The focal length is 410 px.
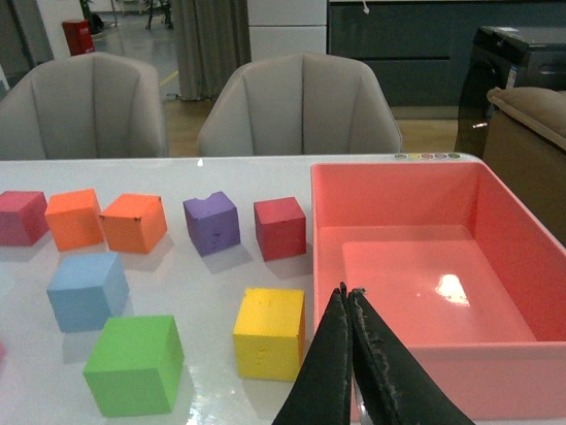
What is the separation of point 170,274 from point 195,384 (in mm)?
180

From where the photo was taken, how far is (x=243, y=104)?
0.998 metres

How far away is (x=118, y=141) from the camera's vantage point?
1.069 meters

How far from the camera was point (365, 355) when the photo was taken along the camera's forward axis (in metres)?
0.076

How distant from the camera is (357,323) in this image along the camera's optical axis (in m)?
0.084

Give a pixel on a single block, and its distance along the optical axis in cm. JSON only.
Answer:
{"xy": [269, 331], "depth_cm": 37.0}

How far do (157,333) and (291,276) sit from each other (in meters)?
0.202

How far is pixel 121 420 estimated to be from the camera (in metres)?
0.374

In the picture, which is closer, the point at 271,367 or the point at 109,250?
the point at 271,367

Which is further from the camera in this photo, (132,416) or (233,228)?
(233,228)

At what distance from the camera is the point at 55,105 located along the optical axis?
1074 millimetres

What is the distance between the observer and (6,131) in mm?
1047

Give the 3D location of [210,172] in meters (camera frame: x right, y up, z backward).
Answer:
(-0.142, 0.079, -0.818)

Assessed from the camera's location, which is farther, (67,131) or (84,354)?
(67,131)

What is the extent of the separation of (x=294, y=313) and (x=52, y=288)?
0.254 meters

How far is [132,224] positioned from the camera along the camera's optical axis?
0.559 m

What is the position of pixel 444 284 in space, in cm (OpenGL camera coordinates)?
(20.1, -8.9, -50.3)

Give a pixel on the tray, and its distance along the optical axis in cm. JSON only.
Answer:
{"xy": [483, 376], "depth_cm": 31.4}

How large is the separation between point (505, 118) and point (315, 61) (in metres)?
0.899
